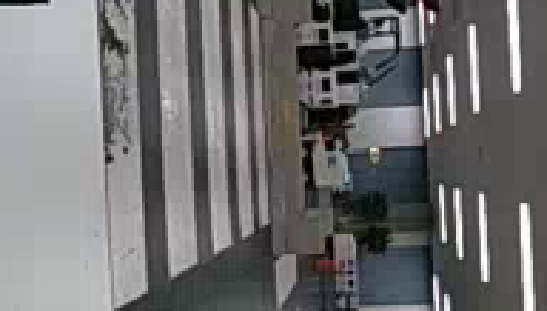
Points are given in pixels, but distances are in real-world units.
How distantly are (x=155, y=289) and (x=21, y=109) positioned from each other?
8.497 feet

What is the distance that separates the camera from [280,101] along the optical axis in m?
7.41

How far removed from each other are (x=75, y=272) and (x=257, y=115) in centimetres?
558.8

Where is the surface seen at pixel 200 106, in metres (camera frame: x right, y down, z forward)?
(-0.481, -0.320, 4.120)

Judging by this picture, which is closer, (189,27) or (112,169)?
(112,169)

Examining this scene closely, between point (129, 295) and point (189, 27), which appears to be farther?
point (189, 27)

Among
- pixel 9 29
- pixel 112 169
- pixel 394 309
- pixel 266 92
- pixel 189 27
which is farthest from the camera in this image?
pixel 394 309

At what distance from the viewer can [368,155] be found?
11017mm

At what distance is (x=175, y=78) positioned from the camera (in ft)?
11.76

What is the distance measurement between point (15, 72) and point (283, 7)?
6548 millimetres

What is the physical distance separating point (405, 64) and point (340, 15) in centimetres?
179.4

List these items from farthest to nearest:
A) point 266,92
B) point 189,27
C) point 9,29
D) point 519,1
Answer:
point 266,92 → point 519,1 → point 189,27 → point 9,29

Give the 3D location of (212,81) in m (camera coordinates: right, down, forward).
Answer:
(-0.438, -0.530, 4.453)

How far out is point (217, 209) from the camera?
4.44 metres

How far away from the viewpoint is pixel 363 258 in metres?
11.03

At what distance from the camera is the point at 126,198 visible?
2779 millimetres

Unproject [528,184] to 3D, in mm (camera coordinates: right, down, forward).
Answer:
(2564, 288, 6174)

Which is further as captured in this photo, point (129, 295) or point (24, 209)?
point (129, 295)

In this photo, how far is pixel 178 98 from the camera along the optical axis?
3.65 meters

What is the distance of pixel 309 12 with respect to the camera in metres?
7.05

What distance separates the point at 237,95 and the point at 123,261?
2822 mm

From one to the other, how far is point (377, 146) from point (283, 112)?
3.83m

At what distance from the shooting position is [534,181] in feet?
19.47
